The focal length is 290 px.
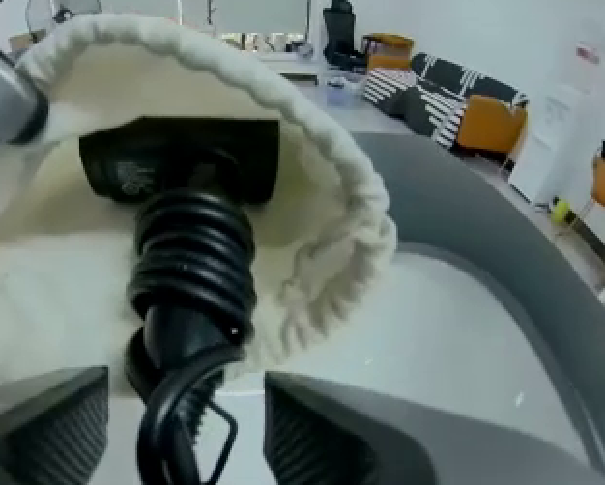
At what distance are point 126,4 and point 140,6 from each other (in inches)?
7.30

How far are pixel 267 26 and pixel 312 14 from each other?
0.617m

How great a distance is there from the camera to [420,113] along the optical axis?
8.776 ft

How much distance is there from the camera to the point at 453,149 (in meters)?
2.563

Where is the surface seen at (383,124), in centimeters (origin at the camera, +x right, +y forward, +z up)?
(84.5, 289.5, 113.2)

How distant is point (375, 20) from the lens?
11.867ft

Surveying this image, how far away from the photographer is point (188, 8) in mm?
2923

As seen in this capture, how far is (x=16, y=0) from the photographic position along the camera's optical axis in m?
1.771

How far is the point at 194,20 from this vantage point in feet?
9.979

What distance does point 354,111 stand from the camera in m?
3.109

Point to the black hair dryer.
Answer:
(174,161)

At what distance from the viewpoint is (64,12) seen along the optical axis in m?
1.613

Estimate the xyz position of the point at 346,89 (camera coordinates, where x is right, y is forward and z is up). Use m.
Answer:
(0.551, 3.024, 1.595)
